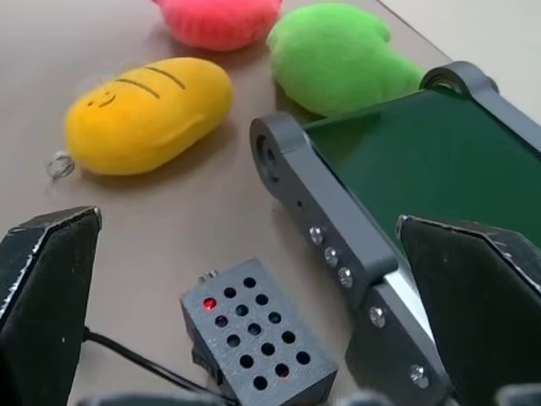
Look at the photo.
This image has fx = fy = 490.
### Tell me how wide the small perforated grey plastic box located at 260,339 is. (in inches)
Close to 1.7 in.

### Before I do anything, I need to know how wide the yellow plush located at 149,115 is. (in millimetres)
roughly 59 mm

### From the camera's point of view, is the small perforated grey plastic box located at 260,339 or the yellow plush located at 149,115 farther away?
Farther: the yellow plush

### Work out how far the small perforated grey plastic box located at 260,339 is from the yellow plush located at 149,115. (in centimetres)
About 13.5 cm apart.

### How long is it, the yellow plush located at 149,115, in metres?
Somewhere around 0.105 m.

